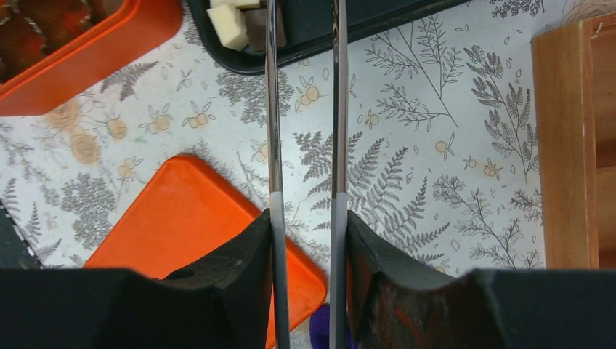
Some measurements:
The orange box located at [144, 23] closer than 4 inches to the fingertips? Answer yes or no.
No
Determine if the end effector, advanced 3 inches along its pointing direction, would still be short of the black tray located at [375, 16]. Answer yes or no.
Yes
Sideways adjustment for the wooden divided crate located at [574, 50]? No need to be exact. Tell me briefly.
For the wooden divided crate located at [574, 50]: 6 inches right.
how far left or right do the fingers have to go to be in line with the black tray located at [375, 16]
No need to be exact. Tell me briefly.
2 inches right.
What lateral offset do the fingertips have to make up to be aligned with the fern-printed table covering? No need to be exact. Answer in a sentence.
My estimate is 4 inches right.
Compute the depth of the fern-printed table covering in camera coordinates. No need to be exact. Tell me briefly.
10 inches or so.
